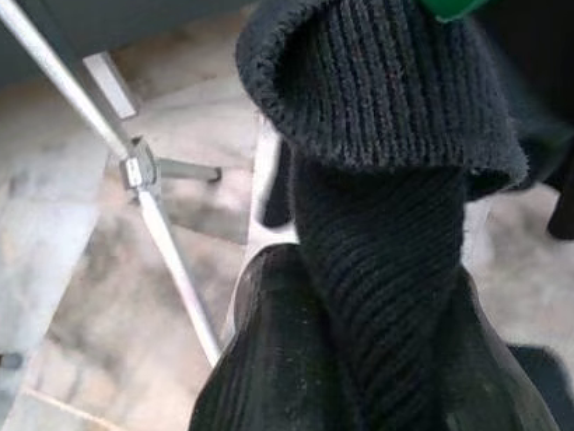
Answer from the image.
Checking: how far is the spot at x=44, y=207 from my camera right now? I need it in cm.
109.3 centimeters.
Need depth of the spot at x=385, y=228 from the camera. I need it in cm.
6.4 centimeters.
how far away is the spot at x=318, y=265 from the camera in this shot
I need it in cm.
6.7 centimeters.
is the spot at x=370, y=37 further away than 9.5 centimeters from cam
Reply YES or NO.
NO.
